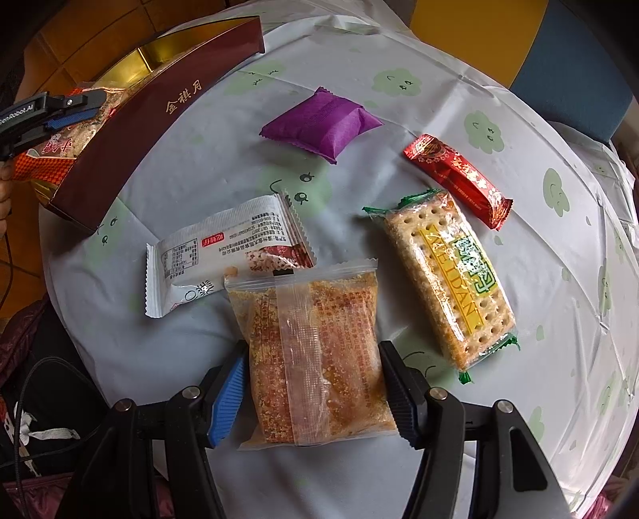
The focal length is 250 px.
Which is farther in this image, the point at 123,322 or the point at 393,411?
the point at 123,322

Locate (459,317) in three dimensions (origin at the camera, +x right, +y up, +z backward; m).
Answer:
(0.070, -0.019, -0.102)

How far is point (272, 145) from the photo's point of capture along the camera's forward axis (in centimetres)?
14.6

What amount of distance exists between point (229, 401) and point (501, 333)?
13.3cm

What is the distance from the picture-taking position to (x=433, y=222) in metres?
0.116

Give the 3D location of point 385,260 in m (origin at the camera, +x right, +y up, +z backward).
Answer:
(0.038, 0.010, -0.127)

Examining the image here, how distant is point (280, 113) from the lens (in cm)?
15.5

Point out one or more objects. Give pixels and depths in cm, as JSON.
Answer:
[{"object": "white sachet", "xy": [224, 248], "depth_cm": 11.6}, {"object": "cracker pack", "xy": [447, 275], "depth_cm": 10.8}, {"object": "red bar", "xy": [459, 175], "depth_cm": 12.7}, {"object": "purple pillow pack", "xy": [319, 119], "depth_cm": 12.1}]

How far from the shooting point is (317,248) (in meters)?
0.129

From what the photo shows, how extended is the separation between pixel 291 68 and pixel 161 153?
14.5 cm

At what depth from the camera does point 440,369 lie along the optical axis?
0.113 metres

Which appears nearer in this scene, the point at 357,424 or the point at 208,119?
the point at 357,424

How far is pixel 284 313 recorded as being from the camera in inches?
4.11

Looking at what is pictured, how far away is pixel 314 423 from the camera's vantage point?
0.289ft

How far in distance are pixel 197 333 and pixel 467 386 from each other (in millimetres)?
153

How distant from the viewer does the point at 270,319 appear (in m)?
0.104

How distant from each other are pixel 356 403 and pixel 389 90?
0.772 feet

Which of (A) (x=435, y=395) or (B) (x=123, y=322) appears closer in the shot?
(A) (x=435, y=395)
